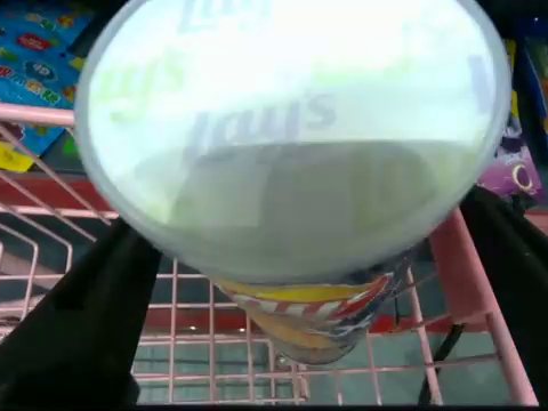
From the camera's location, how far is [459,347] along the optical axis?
770mm

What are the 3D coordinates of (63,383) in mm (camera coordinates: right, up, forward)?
(-40, -33, 71)

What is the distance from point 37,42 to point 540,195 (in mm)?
606

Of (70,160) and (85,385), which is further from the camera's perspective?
(70,160)

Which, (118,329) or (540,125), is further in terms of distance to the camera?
(540,125)

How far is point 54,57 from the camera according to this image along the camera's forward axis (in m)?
0.44

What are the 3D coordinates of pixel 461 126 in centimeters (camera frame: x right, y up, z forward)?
(2.9, 1.2, 5.7)

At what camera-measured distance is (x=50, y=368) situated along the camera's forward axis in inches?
2.72

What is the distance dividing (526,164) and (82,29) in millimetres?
564

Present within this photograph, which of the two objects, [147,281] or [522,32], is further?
[522,32]

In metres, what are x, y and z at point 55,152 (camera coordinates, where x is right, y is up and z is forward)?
(-0.218, 0.053, 0.381)

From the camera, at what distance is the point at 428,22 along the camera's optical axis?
2.54 inches

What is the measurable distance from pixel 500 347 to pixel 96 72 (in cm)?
15.0

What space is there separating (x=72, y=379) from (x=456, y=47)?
0.302ft

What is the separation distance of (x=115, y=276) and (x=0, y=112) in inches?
4.34

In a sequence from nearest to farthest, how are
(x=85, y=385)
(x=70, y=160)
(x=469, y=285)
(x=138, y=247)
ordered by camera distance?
(x=85, y=385) < (x=138, y=247) < (x=469, y=285) < (x=70, y=160)

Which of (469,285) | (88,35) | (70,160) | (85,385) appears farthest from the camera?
(88,35)

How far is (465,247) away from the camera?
14.8cm

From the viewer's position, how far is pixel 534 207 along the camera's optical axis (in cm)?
41.1

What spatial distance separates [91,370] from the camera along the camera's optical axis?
0.243 feet

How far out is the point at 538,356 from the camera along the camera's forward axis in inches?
3.26

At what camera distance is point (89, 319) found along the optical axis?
79 millimetres

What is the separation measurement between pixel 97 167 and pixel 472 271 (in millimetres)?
138
